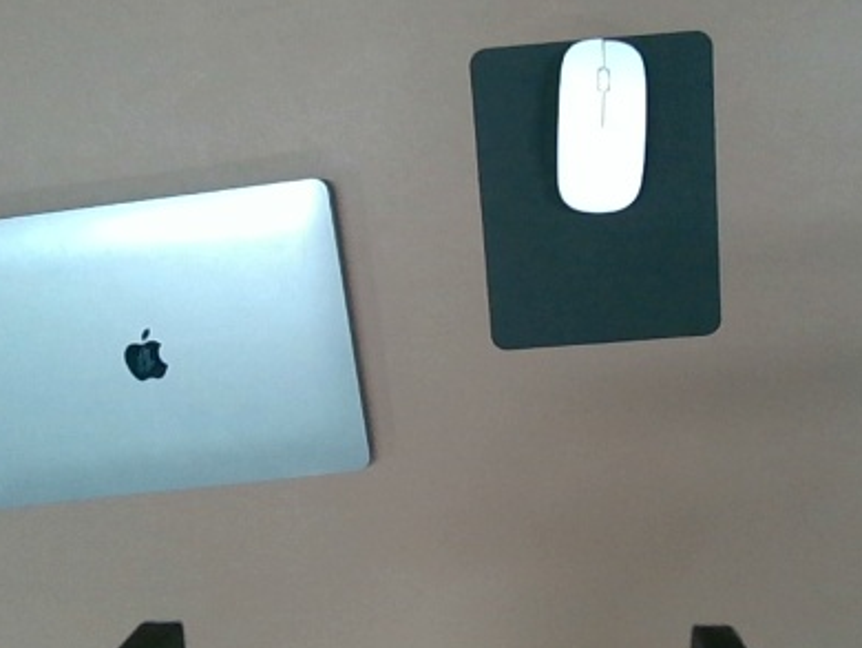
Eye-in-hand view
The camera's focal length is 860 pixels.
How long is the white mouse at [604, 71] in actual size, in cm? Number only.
11.4

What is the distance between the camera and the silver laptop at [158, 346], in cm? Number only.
61.9

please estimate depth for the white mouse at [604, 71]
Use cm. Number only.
55.9

